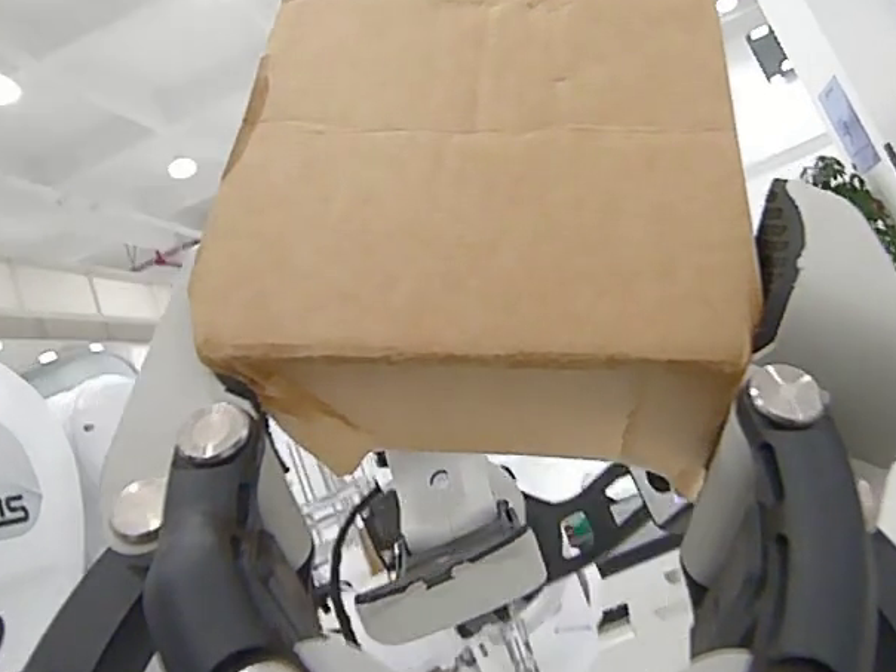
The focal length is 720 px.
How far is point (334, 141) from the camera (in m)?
0.116
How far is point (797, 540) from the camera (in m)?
0.074
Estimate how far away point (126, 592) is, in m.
0.079
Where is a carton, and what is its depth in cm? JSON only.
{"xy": [485, 224], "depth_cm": 10.7}
